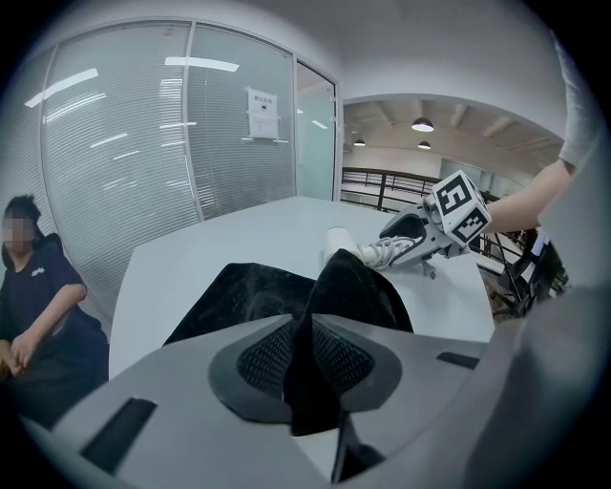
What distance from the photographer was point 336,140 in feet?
6.213

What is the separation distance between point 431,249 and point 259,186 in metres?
1.358

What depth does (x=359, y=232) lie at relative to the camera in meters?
0.448

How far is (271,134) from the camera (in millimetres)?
1150

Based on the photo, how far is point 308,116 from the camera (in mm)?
1439

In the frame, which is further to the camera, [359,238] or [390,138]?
[390,138]

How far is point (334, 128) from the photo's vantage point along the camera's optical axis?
71.62 inches

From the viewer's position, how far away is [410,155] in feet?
10.456

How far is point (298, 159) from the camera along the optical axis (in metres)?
1.499

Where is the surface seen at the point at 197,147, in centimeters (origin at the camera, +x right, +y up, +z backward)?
(-74.0, 68.5, -77.4)

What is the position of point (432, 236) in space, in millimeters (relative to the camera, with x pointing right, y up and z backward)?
(229, 13, -199)

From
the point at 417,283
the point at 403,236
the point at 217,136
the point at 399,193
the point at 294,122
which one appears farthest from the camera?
the point at 399,193

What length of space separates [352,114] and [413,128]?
5.970 ft

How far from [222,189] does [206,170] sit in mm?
197

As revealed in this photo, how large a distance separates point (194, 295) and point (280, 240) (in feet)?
0.833

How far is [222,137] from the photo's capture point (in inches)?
34.30

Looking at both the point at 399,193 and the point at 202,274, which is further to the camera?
the point at 399,193
